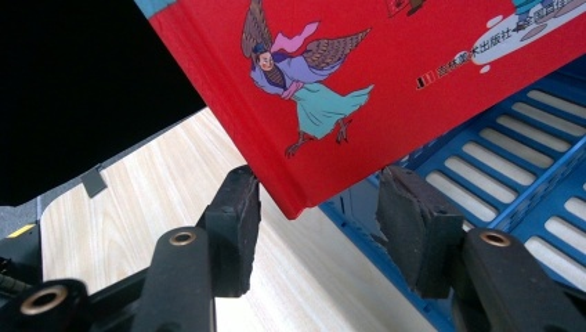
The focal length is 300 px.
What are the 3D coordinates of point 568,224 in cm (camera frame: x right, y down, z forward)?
(19.7, 4.2, 21.3)

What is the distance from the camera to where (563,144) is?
0.830 feet

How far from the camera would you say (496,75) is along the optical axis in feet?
0.315

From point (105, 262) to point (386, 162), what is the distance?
29.5cm

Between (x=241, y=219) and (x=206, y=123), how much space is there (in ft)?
1.080

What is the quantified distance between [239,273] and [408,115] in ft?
0.224

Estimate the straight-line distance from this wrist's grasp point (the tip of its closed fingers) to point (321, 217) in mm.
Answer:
156

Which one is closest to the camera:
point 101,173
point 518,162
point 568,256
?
point 568,256

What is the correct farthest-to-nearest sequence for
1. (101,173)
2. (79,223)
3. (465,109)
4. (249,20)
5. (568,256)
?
(101,173) > (79,223) > (568,256) > (465,109) > (249,20)

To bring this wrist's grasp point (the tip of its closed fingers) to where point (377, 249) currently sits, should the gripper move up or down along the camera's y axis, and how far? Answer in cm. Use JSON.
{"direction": "down", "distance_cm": 5.5}

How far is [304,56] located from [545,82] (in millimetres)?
332

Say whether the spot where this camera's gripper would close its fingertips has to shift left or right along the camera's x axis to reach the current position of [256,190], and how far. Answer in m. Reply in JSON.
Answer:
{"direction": "left", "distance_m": 0.020}

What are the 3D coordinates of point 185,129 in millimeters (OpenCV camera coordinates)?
(-136, -46, 384)

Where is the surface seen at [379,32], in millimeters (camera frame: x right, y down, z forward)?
(24, -37, 84)

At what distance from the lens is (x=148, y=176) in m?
0.345

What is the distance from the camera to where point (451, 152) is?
0.886 ft

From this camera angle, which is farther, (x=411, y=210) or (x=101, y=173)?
(x=101, y=173)

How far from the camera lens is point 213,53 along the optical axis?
7.6cm

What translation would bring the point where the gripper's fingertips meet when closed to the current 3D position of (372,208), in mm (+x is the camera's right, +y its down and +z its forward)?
(39, 19, 69)

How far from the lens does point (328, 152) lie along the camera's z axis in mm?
94

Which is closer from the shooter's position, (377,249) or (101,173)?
(377,249)

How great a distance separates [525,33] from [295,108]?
7.7 cm

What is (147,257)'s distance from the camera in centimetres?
27.7

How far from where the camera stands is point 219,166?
330 mm

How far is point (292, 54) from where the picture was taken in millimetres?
82

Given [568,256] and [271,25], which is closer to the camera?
[271,25]
